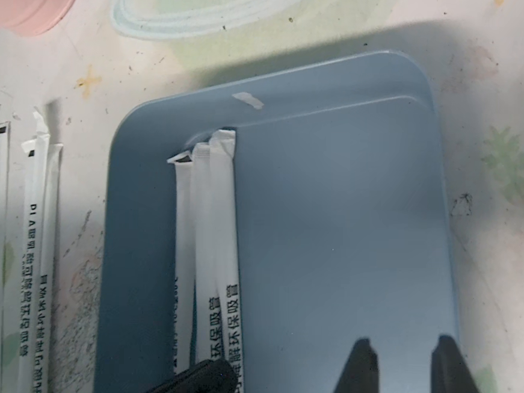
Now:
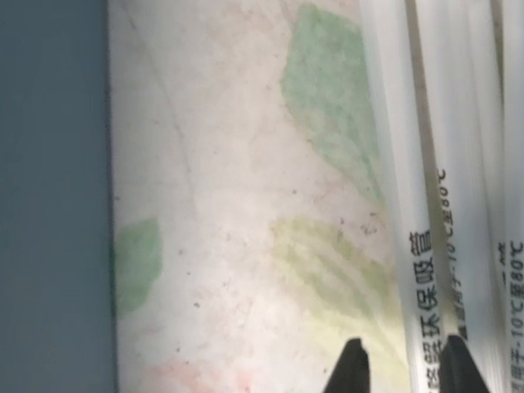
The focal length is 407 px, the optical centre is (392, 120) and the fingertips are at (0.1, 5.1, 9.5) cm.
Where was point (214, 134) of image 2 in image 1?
[518, 305]
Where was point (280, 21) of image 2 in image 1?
out of view
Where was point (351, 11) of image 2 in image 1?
out of view
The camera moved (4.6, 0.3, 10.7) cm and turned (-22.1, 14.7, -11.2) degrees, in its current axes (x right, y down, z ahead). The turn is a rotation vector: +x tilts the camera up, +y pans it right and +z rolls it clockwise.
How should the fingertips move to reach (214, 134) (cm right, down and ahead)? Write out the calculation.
Same point in image 1: (518, 305)
Lens distortion: small
With the camera's turn undone = (518, 305) rotated by (22.1, -14.7, 11.2) degrees = (384, 142)
Shift in x = 384 − 214 = 170 px
Pixels from centre = 384 − 392 = -8 px
Depth = (focal length × move right − pixels from centre × move ahead) ÷ shift = (407 × 4.6 − (-8) × 10.7) ÷ 170 = (1872.2 − (-85.6)) ÷ 170 = 1957.8 ÷ 170 = 11.5 cm
Right of the camera = (x − centre x) × depth ÷ focal length = (214 − 392) × 11.5 ÷ 407 = -5.0 cm
Down from the camera = (y − centre y) × depth ÷ focal length = (134 − 120) × 11.5 ÷ 407 = 0.4 cm
Offset = (right, down, depth) − fingertips = (-5.0, 0.4, 11.5) − (0.1, 5.1, 9.5) = (-5.1, -4.7, 2.0) cm
Is that point where the fingertips would close? no
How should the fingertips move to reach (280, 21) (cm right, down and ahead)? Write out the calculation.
Same point in image 1: out of view, so can't triangulate
Depth ≈ 10.7 cm
Right of the camera = (x − centre x) × depth ÷ focal length = (280 − 392) × 10.7 ÷ 407 = -2.9 cm
Down from the camera = (y − centre y) × depth ÷ focal length = (21 − 120) × 10.7 ÷ 407 = -2.6 cm
Offset = (right, down, depth) − fingertips = (-2.9, -2.6, 10.7) − (0.1, 5.1, 9.5) = (-3.0, -7.7, 1.2) cm
Is that point where the fingertips would close? no
